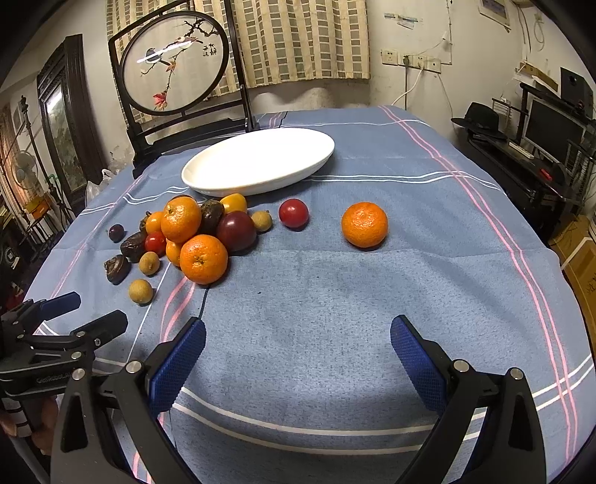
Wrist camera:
Q1. Using the wrist camera's axes, express the position of the lone mandarin at <364, 224> relative to the red tomato at <293, 213> as left/right, up/down and forward/back distances.
A1. right: 63 mm / down: 15 mm / back: 34 mm

Q2. Check this for me: is the red tomato at <293, 213> wider than 83 mm? Yes or no?
A2. no

Q3. Is the lone mandarin more than 70 mm in width? Yes or no?
A3. no

